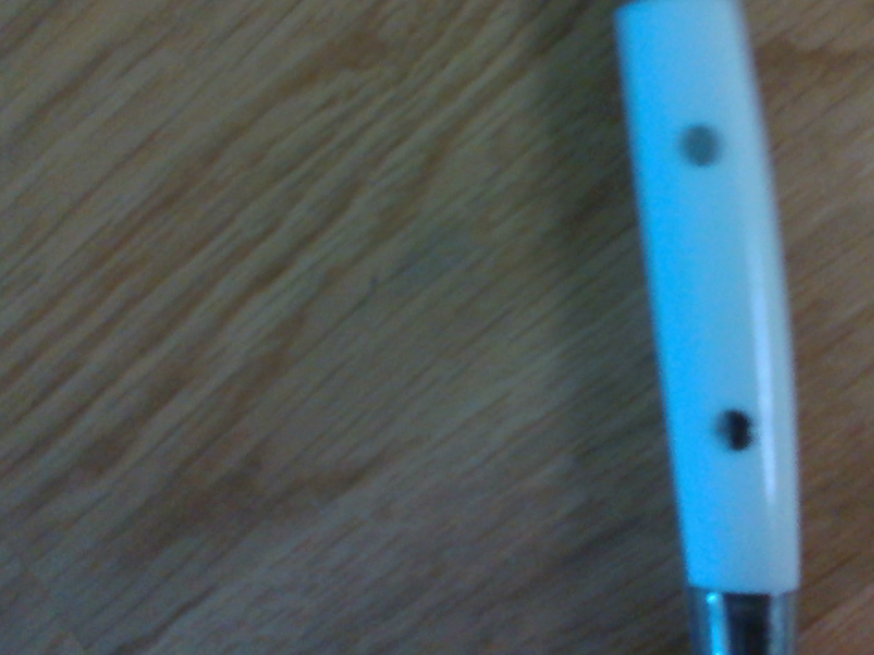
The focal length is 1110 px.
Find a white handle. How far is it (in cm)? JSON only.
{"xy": [711, 337], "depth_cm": 13.4}
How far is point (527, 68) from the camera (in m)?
0.155
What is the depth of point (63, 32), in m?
0.159
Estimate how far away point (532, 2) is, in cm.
15.5
